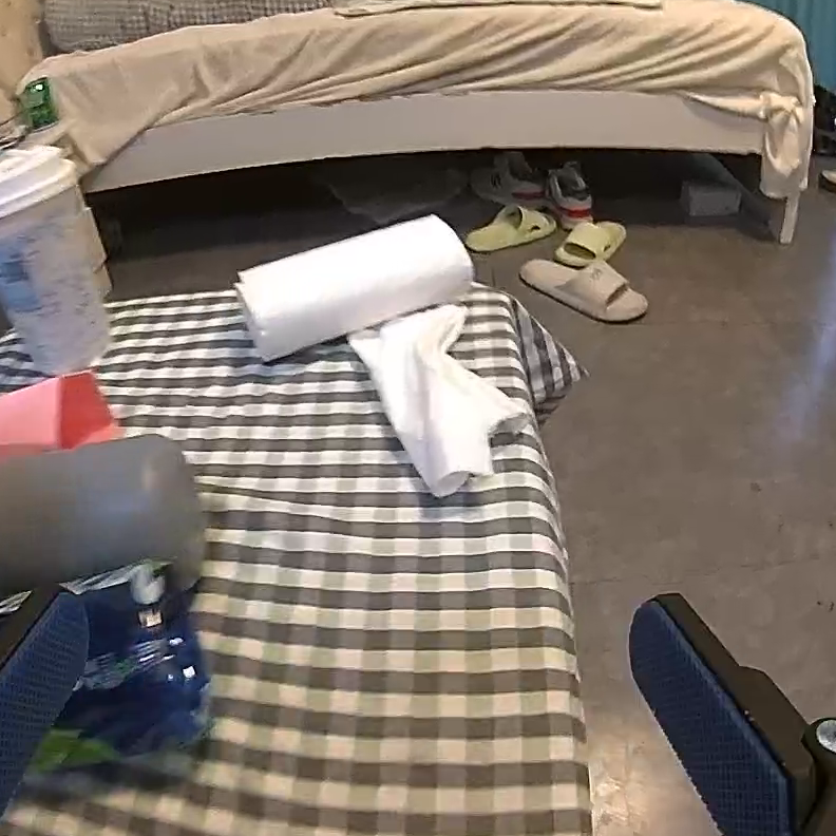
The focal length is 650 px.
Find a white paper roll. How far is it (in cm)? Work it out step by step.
Position in the image: (342, 287)
Edge pixels: (246, 319), (464, 248)
Size in pixels = sqrt((464 - 246)^2 + (319 - 248)^2) = 229 px
Actual size: about 13.8 cm
Distance from the camera = focal length * actual size / size in pixels = 650 * 13.8 / 229 = 39.2 cm
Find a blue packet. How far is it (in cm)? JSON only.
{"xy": [143, 692], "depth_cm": 18.3}
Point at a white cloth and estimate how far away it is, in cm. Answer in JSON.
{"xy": [442, 412], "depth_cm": 30.2}
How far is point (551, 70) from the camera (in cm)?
125.2
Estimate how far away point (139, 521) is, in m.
0.232
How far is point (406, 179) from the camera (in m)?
1.729
